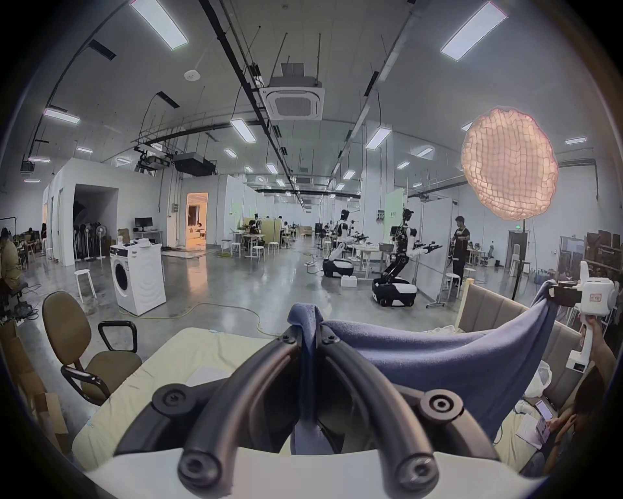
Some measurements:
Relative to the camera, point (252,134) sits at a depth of 385 centimetres.
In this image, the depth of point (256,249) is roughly 566 centimetres.
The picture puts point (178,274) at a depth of 340 centimetres.
